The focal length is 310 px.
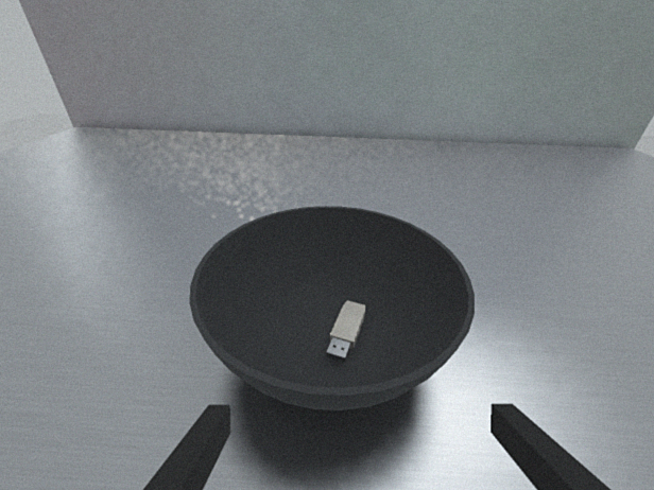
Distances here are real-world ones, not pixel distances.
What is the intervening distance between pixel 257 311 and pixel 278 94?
0.514 meters

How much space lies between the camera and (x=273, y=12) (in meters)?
0.523

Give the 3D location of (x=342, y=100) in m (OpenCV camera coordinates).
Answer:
(0.030, -0.279, 0.593)

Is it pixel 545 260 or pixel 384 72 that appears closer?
pixel 545 260

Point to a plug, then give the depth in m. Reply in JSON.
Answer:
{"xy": [345, 330], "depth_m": 0.196}

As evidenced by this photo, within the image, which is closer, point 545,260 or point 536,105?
point 545,260

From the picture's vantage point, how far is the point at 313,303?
227 mm

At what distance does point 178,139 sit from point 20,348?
48.1 cm

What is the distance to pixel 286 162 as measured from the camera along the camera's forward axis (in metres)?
0.491

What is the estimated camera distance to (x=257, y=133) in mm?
637

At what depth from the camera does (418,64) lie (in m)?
0.552

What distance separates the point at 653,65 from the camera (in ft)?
1.744

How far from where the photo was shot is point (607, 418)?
16.4 cm

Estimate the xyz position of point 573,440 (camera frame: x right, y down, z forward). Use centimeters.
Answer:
(12.7, 10.0, 15.5)

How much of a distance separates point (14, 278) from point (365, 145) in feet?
1.672

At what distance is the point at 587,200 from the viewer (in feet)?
1.295

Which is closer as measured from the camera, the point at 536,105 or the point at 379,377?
the point at 379,377

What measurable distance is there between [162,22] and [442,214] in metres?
0.580

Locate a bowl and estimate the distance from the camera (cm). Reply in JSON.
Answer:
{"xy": [302, 293], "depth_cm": 23.3}
